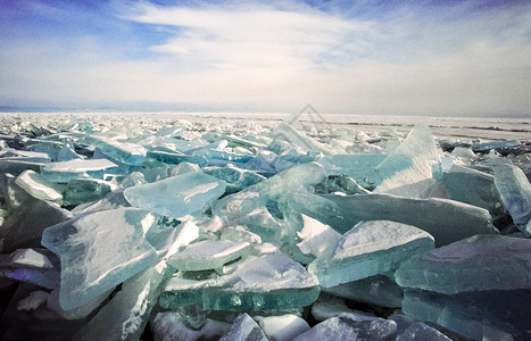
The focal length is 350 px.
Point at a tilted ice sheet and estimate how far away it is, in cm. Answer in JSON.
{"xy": [247, 287], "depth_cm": 137.5}
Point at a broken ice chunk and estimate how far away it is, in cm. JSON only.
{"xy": [416, 214], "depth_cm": 180.8}
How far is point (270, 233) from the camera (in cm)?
194.6
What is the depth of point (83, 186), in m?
2.49
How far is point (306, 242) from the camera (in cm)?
171.9
